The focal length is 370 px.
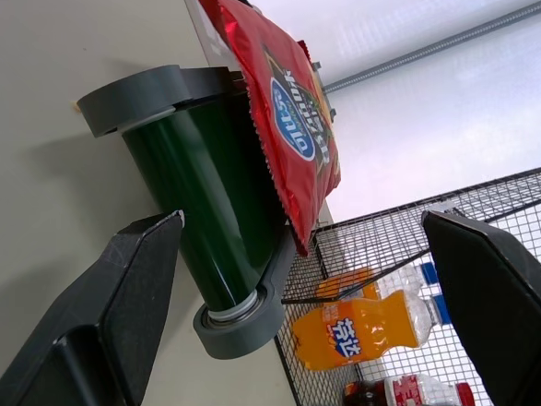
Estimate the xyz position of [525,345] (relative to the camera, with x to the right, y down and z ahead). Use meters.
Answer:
(0.046, 0.026, 0.064)

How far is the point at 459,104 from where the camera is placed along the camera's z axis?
0.852m

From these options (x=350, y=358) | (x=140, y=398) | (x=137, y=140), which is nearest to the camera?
(x=140, y=398)

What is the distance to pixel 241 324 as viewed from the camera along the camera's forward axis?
0.507 feet

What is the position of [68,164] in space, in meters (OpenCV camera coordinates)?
(-0.097, -0.018, 0.175)

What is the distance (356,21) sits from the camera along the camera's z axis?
32.05 inches

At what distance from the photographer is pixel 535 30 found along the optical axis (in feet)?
2.588

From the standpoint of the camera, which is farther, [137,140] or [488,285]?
[137,140]

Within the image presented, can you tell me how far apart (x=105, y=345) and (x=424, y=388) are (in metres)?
0.505

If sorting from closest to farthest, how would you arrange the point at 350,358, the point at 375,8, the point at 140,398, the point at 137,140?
the point at 140,398 < the point at 137,140 < the point at 350,358 < the point at 375,8

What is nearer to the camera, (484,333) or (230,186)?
(484,333)

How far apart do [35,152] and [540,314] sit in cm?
18.4

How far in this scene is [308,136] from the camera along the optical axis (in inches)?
7.25

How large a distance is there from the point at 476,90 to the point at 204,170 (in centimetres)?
89.7

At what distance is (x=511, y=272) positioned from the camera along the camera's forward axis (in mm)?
69

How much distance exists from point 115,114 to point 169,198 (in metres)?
0.035

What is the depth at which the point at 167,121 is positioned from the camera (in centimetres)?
13.3

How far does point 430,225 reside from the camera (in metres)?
0.102

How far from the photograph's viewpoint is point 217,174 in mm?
146

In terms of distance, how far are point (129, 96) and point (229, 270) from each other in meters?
0.077

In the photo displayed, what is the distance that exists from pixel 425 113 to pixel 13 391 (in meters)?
0.951

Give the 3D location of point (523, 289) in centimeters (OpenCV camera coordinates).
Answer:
(4.6, 1.6, 6.5)

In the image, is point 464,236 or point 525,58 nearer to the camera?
point 464,236
